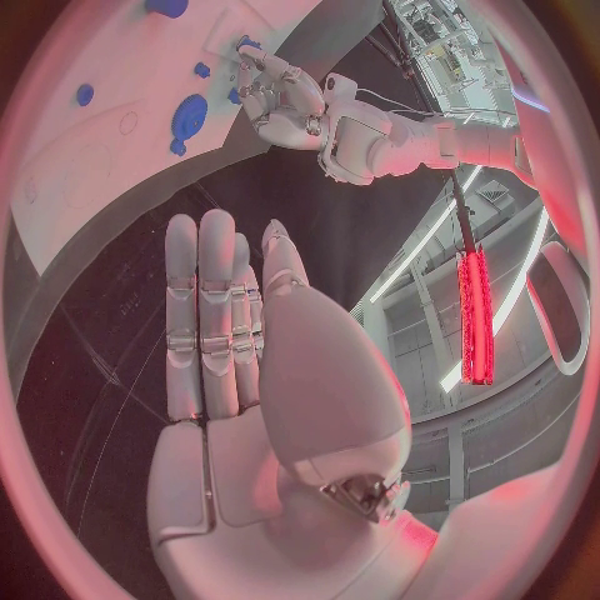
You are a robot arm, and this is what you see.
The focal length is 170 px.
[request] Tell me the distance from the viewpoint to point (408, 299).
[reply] About 252.0 cm.
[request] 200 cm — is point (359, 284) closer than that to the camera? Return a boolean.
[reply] True
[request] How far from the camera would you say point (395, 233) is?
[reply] About 116.4 cm.
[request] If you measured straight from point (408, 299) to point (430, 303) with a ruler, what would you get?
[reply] About 53.8 cm.
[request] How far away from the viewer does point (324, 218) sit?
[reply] About 107.4 cm.
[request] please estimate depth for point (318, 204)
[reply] About 102.6 cm.
